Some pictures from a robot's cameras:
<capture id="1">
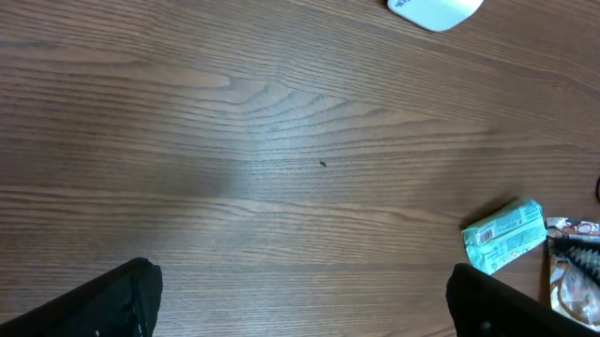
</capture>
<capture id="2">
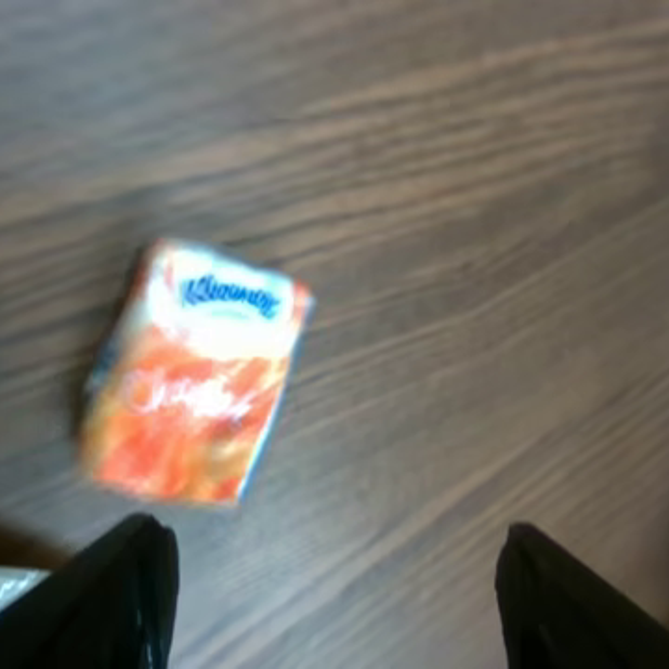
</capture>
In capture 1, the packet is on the right.
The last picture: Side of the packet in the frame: left.
